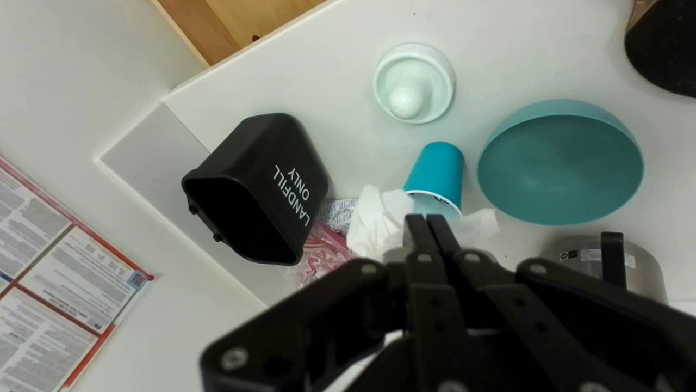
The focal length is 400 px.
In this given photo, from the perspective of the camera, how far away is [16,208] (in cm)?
51.9

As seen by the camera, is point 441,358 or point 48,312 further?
point 48,312

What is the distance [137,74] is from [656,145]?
760mm

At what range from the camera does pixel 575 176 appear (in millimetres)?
508

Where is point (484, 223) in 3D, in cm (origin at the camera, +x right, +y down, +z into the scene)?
(5.8, 1.1, 17.4)

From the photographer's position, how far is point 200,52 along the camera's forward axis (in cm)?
70.0

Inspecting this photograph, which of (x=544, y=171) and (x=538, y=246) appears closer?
(x=544, y=171)

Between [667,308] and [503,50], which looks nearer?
[667,308]

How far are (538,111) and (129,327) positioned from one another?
25.89 inches

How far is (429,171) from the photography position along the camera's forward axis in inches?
19.64

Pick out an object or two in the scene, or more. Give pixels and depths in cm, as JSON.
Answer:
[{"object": "teal bowl", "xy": [560, 169], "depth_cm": 51.5}, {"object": "blue cup", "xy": [437, 171], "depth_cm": 49.5}, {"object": "white juicer-like dish", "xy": [416, 82], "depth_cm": 46.5}, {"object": "black bin", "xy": [277, 158], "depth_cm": 56.5}, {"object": "white crumpled wad", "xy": [375, 223], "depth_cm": 18.3}]

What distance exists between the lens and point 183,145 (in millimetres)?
722

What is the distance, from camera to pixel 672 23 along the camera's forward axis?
358 millimetres

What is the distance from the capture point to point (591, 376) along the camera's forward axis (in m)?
0.07

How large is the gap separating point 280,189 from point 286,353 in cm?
48.9

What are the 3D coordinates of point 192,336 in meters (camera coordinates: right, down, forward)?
(-0.287, 0.249, 0.717)

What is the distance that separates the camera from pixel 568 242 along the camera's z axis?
57.5 cm

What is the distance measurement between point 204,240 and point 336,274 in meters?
0.68
